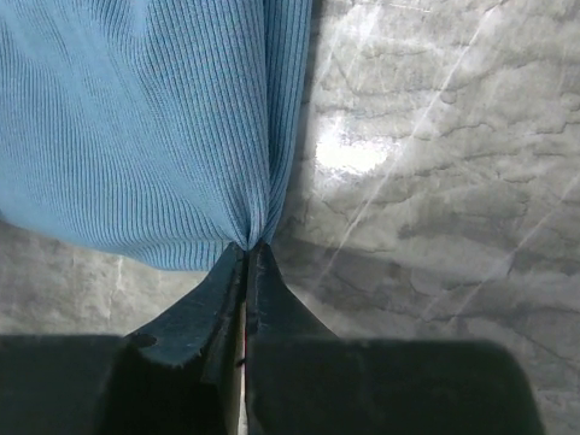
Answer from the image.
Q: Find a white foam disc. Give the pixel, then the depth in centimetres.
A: I can't spot any white foam disc.
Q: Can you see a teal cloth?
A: Yes.
